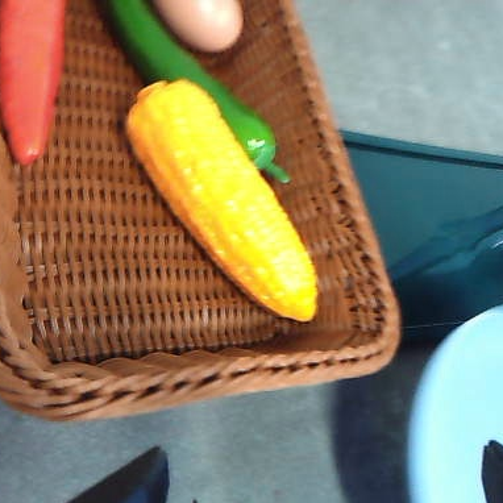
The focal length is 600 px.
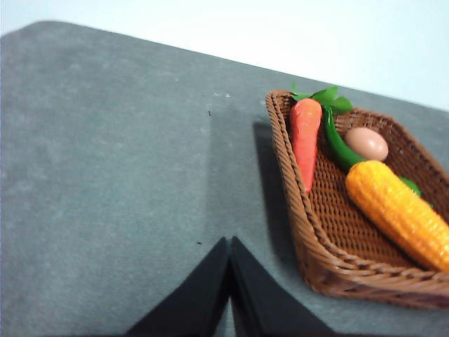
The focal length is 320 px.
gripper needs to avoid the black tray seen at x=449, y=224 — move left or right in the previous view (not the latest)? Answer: left
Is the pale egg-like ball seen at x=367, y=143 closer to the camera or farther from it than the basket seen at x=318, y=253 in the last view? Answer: farther
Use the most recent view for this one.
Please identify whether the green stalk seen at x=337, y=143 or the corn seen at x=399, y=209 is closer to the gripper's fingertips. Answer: the corn
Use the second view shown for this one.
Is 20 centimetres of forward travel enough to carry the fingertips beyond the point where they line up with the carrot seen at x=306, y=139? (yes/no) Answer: no
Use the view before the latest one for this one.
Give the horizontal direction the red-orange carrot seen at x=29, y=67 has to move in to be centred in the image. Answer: right
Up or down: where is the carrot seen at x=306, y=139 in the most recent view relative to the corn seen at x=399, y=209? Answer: up
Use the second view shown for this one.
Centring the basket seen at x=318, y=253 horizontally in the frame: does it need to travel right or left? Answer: left
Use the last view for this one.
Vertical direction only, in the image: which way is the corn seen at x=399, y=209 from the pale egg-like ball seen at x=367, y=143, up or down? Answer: down
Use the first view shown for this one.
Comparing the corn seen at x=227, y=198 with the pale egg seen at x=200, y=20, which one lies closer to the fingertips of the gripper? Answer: the corn
